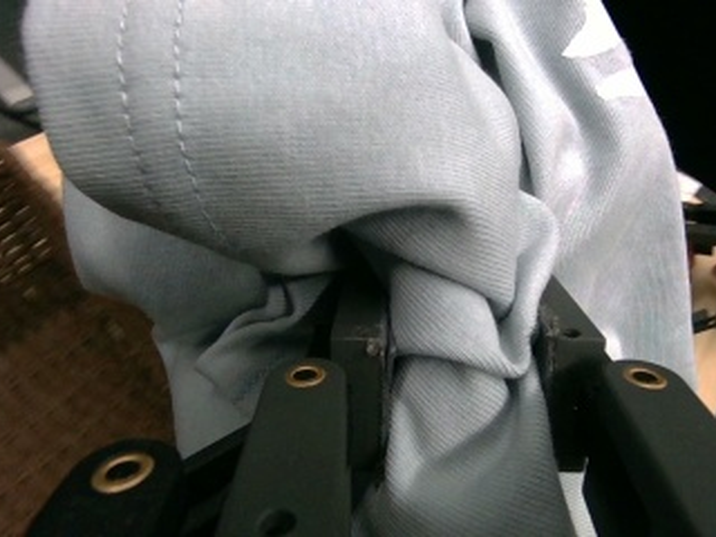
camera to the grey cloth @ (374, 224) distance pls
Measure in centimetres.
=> The grey cloth @ (374, 224) sits about 7.5 cm away.
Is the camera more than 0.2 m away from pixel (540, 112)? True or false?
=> False
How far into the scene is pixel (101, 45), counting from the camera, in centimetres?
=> I'd estimate 6.2 cm.
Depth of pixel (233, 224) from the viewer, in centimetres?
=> Somewhere near 6.9 cm.
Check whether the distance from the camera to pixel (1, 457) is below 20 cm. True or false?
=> False
